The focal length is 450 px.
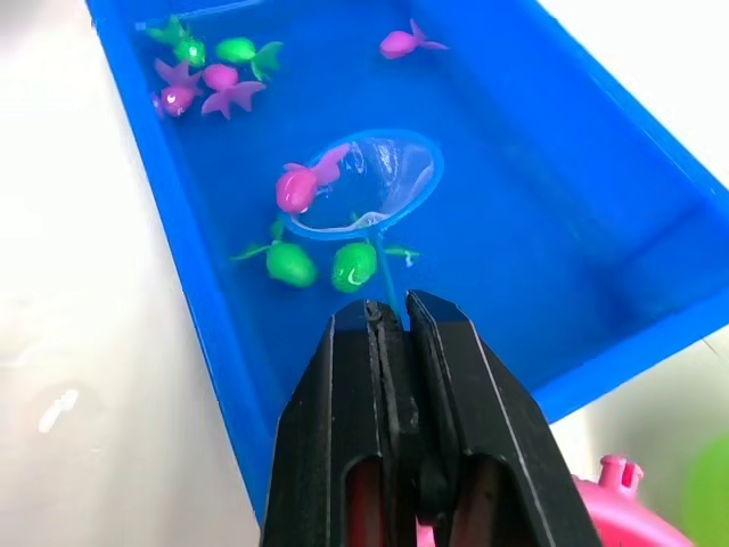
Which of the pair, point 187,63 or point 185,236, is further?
point 187,63

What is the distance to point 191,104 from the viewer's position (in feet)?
0.827

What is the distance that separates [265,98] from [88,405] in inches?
7.15

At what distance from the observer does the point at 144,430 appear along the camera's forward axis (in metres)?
0.197

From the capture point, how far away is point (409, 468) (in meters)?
0.060

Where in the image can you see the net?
[366, 184]

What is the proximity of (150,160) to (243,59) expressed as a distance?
112mm

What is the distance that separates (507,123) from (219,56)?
17.0 cm

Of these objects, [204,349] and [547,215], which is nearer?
[204,349]

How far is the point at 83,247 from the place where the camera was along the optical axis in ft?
0.765

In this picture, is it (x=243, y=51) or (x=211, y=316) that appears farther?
(x=243, y=51)

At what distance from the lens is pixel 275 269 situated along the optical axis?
19.7cm

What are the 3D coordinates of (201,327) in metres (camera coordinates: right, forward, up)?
(-0.053, 0.144, -0.019)

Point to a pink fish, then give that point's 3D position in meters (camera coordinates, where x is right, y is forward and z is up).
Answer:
(299, 186), at (-0.029, 0.201, 0.038)

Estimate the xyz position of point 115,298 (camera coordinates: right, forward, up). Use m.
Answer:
(-0.125, 0.222, -0.014)

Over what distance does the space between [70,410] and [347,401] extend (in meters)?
0.196

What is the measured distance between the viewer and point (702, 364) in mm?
203

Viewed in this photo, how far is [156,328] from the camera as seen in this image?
21.5cm

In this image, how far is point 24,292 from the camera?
0.727 feet
